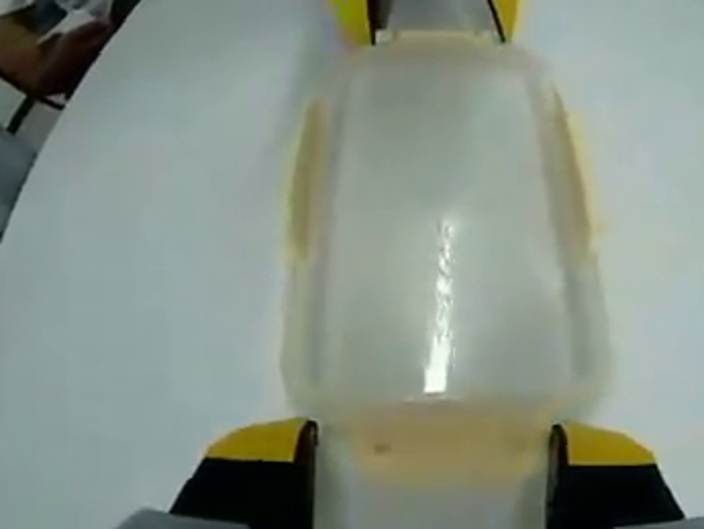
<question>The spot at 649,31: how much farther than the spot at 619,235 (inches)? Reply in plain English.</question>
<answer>The depth gap between the spot at 619,235 and the farther spot at 649,31 is 1.6 in.</answer>
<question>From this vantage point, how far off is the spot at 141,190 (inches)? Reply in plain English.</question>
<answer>As far as I can tell, the spot at 141,190 is 7.8 in from the camera.</answer>
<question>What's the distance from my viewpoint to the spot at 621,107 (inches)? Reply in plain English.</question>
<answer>In this image, the depth of the spot at 621,107 is roughly 6.7 in.</answer>
